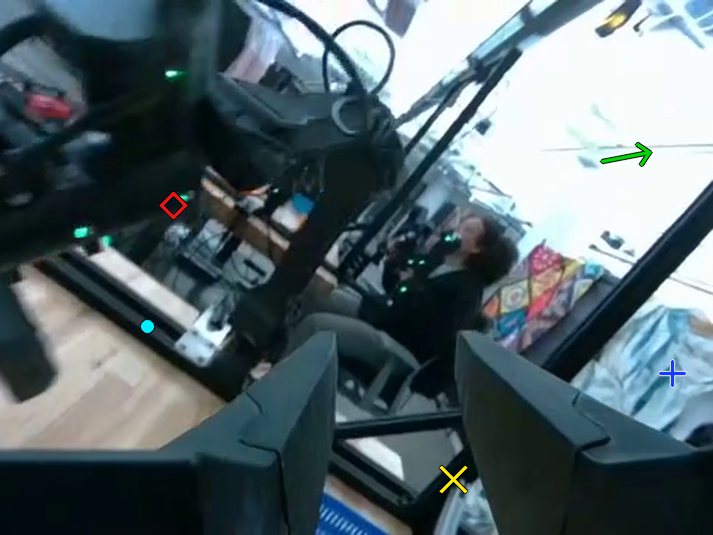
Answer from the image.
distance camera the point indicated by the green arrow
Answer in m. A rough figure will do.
4.1 meters
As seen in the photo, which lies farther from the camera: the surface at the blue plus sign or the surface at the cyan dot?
the surface at the blue plus sign
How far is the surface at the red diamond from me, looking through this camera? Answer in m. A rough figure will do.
0.3 meters
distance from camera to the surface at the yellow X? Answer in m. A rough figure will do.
0.7 meters
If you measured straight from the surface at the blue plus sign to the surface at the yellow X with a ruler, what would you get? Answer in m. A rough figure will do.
2.4 meters
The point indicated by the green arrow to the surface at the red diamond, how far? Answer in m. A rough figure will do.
4.7 meters
